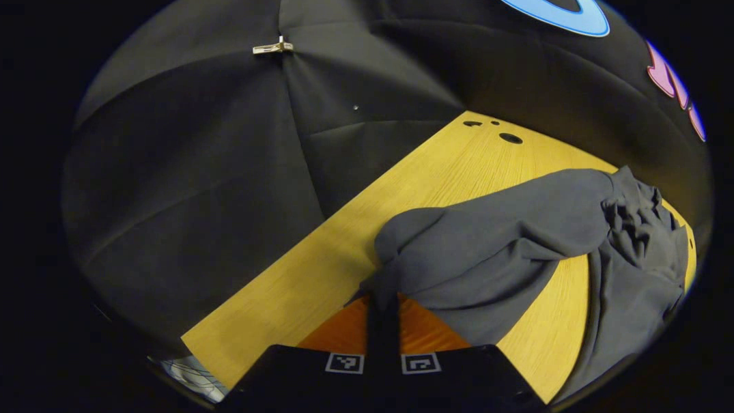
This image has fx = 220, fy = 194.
(1) Are the camera and the small metal clip near x=273, y=48 separated by more than 0.78 meters?
A: Yes B: No
Solution: B
(2) Is it the point at x=397, y=282 or the point at x=320, y=173 that's closer to the camera?
A: the point at x=320, y=173 B: the point at x=397, y=282
Solution: B
(3) Of the two, the point at x=420, y=92 and the point at x=515, y=259, which one is farther back?
A: the point at x=515, y=259 B: the point at x=420, y=92
Solution: B
(4) What depth does the camera see the point at x=423, y=294 at?
A: 0.075 meters B: 0.140 meters
Solution: B
